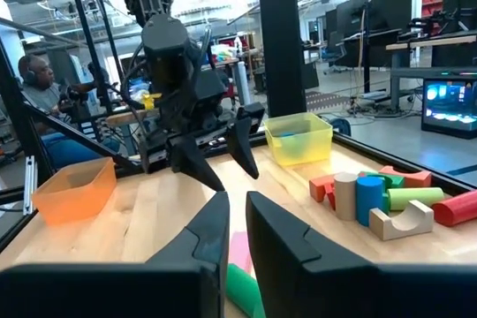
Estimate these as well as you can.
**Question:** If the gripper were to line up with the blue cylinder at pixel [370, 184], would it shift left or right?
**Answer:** right

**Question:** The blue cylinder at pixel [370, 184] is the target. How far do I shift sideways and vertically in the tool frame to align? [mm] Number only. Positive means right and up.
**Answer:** 194, -101

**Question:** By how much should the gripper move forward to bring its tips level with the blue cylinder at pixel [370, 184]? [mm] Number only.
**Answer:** 232

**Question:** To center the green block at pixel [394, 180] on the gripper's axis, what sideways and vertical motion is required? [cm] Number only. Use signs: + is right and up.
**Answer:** 25.7, -11.8

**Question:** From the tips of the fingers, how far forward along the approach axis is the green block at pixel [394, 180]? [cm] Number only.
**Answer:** 28.0

